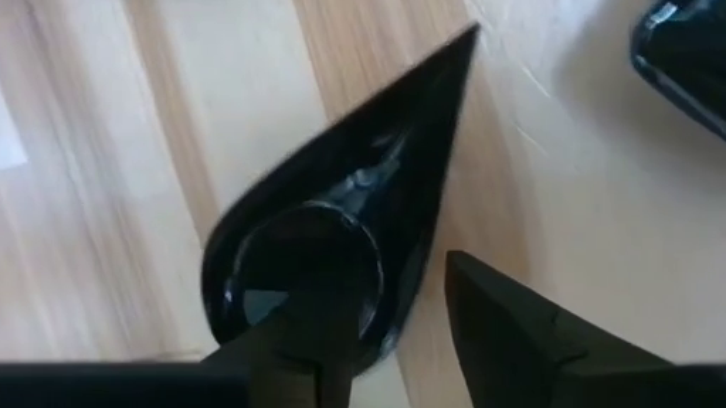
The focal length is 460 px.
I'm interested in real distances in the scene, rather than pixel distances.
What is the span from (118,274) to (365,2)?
0.350 ft

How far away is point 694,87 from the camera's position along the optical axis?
80 mm

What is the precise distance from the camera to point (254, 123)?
12.1 cm

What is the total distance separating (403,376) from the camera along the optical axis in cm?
12.9

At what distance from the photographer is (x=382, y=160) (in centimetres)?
10.2

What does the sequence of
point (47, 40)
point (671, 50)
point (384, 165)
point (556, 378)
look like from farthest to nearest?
point (47, 40) > point (384, 165) > point (671, 50) > point (556, 378)

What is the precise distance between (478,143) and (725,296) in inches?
2.71

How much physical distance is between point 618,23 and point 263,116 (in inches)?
3.45

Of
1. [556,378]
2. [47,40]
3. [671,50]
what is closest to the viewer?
[556,378]

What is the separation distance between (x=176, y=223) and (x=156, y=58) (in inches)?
1.80

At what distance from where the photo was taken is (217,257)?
113 millimetres

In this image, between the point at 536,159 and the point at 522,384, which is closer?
the point at 522,384

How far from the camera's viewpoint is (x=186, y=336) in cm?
13.9

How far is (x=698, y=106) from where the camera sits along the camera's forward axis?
82 millimetres

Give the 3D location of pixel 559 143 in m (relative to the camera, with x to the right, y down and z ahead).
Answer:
(0.047, -0.014, 0.109)

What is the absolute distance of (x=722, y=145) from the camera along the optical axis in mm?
103

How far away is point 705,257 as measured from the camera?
0.356 feet

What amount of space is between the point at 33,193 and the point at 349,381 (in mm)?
116

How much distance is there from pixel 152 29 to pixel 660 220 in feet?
0.449

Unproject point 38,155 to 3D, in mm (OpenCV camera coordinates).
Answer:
(-97, -15, 134)

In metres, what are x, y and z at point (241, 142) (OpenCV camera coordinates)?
(-0.033, -0.017, 0.123)

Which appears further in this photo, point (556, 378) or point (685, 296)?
point (685, 296)
